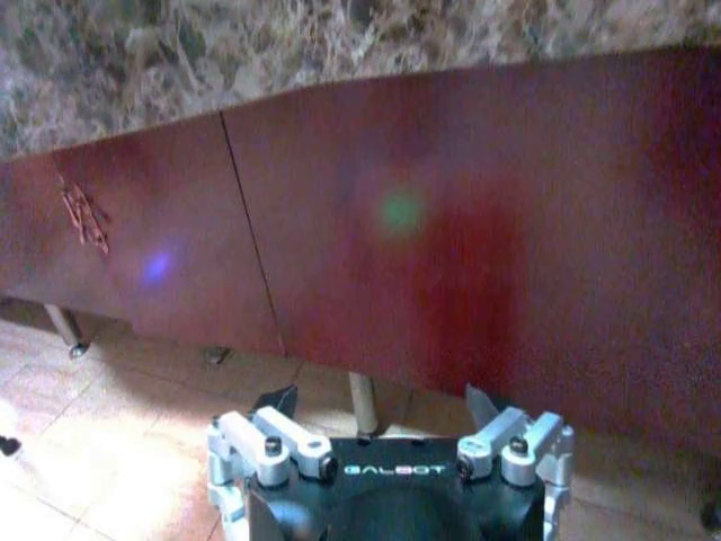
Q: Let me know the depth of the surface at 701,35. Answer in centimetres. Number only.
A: 30.7
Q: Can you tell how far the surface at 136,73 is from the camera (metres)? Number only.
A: 0.421
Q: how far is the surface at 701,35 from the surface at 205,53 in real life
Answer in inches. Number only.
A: 19.0
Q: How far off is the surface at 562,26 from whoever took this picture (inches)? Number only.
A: 13.3
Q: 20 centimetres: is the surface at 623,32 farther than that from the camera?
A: yep
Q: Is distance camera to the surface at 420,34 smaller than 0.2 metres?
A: nope
